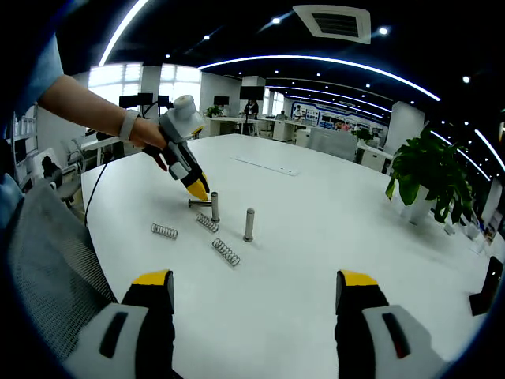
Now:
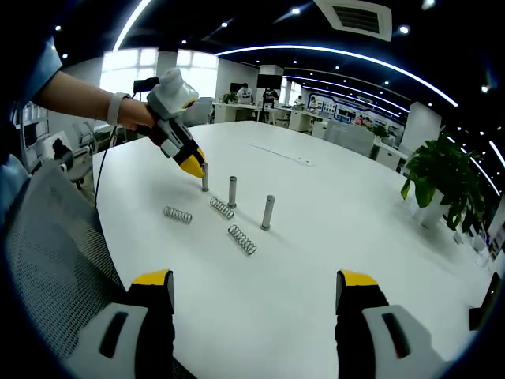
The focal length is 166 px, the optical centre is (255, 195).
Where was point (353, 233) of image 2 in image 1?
[339, 237]
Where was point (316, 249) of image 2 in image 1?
[300, 257]
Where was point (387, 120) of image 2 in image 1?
[371, 122]
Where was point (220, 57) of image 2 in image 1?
[203, 70]
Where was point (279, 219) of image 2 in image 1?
[264, 230]
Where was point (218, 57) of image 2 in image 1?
[201, 70]
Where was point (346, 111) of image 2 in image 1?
[329, 117]
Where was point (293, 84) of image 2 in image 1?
[275, 93]
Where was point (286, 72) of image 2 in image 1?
[269, 82]
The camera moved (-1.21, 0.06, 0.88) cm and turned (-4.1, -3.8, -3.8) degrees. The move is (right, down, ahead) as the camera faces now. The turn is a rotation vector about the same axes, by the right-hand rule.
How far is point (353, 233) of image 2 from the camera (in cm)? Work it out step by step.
Match in image 1: (339, 237)
Lens distortion: too large to triangulate
Depth by eye ≈ 27.9 cm
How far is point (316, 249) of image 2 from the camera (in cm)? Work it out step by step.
Match in image 1: (300, 257)
Lens distortion: too large to triangulate
Depth by eye ≈ 23.9 cm
